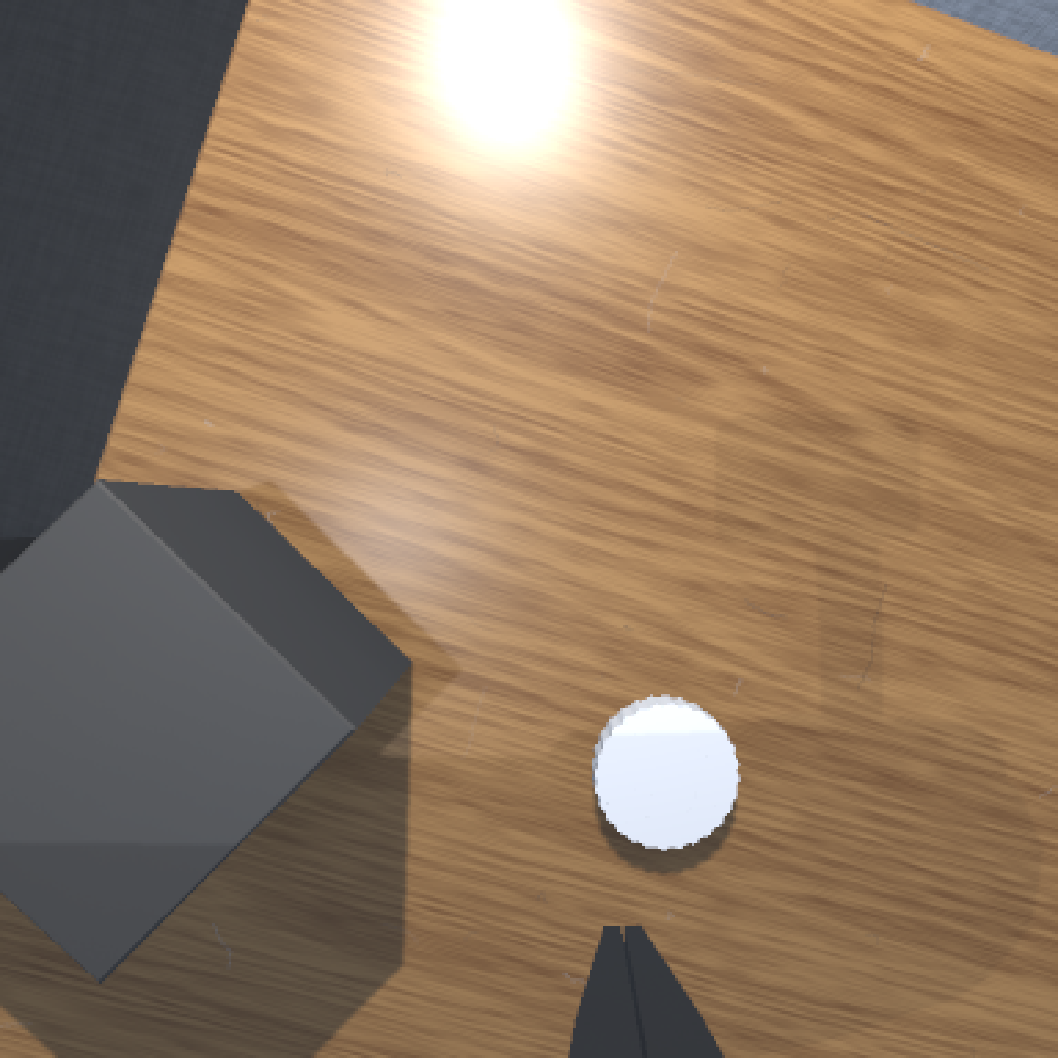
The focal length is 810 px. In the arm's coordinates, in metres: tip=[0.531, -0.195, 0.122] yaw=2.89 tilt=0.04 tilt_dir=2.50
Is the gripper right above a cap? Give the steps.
Cap: at (665, 772)
Going straight down, the gripper lands at: (584, 765)
Error right in the picture: about 0.025 m
Error up in the picture: about 0.001 m
Picture right, in the arm's axes = (cos(yaw), sin(yaw)) = (cos(2.89), sin(2.89)) = (-0.969, 0.249)
Picture up, in the arm's axes = (-sin(yaw), cos(yaw)) = (-0.249, -0.969)
Move = error right * picture right + error up * picture up = 0.025 * (-0.969, 0.249) + 0.001 * (-0.249, -0.969) = (-0.024, 0.005) m
New position = tip + move = (0.531, -0.195) + (-0.024, 0.005) = (0.507, -0.190) m
Length of the move = sqrt((-0.024)^2 + 0.005^2) = 0.025 m
Lined up (within 0.02 m)? 0.025 >= 0.02, so no
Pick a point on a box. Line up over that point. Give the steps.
Box: at (130, 709)
Going straight down, the gripper lands at: (584, 765)
Error right in the picture: about -0.108 m
Error up in the picture: about 0.044 m
Picture right, in the arm's axes = (cos(yaw), sin(yaw)) = (cos(2.89), sin(2.89)) = (-0.969, 0.249)
Picture up, in the arm's axes = (-sin(yaw), cos(yaw)) = (-0.249, -0.969)
Move = error right * picture right + error up * picture up = -0.108 * (-0.969, 0.249) + 0.044 * (-0.249, -0.969) = (0.094, -0.070) m
New position = tip + move = (0.531, -0.195) + (0.094, -0.070) = (0.625, -0.265) m
Length of the move = sqrt(0.094^2 + (-0.070)^2) = 0.117 m
Lined up to begin with (within 0.02 m)? 0.117 >= 0.02, so no
